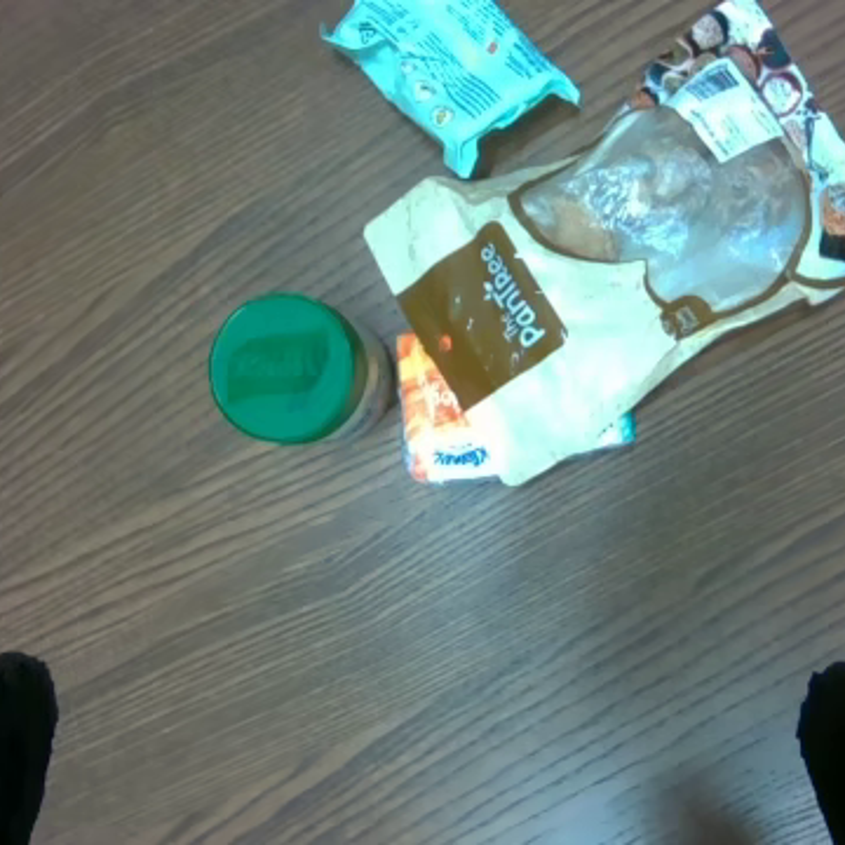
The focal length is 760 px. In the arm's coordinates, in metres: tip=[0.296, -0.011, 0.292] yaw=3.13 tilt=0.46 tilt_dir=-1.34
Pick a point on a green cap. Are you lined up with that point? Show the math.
Green cap: pixel (289, 350)
Going straight down, the gripper lands at: (519, 495)
Gap right in the picture ≈ -0.096 m
Gap up in the picture ≈ 0.068 m
Picture right, in the arm's axes = (cos(yaw), sin(yaw)) = (cos(3.13), sin(3.13)) = (-1.000, 0.012)
Picture up, in the arm's axes = (-sin(yaw), cos(yaw)) = (-0.012, -1.000)
Move = gap right · picture right + gap up · picture up = -0.096 · (-1.000, 0.012) + 0.068 · (-0.012, -1.000) = (0.095, -0.069) m
Goal = tip + move = (0.296, -0.011) + (0.095, -0.069) = (0.391, -0.080) m
Distance to move = √(0.095² + (-0.069)²) = 0.117 m
Lined up (within 0.02 m)? 0.117 ≥ 0.02, so no
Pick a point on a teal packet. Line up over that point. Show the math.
Teal packet: pixel (444, 55)
Going straight down, the gripper lands at: (519, 495)
Gap right in the picture ≈ -0.037 m
Gap up in the picture ≈ 0.222 m
Picture right, in the arm's axes = (cos(yaw), sin(yaw)) = (cos(3.13), sin(3.13)) = (-1.000, 0.012)
Picture up, in the arm's axes = (-sin(yaw), cos(yaw)) = (-0.012, -1.000)
Move = gap right · picture right + gap up · picture up = -0.037 · (-1.000, 0.012) + 0.222 · (-0.012, -1.000) = (0.034, -0.222) m
Goal = tip + move = (0.296, -0.011) + (0.034, -0.222) = (0.330, -0.233) m
Distance to move = √(0.034² + (-0.222)²) = 0.225 m
Lined up before moving (within 0.02 m)? 0.225 ≥ 0.02, so no
